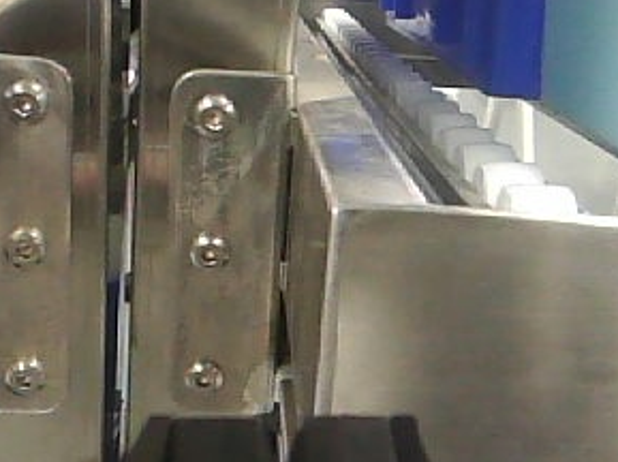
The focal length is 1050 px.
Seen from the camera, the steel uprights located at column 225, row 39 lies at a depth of 13.0 inches.
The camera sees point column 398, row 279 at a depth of 9.0 inches.
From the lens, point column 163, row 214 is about 13.9 inches away.
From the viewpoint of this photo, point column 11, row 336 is 14.1 inches away.
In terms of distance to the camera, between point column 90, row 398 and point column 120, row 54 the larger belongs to point column 90, row 398.
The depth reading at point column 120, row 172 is 13.6 inches.
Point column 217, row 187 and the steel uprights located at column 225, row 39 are 1.9 inches apart.
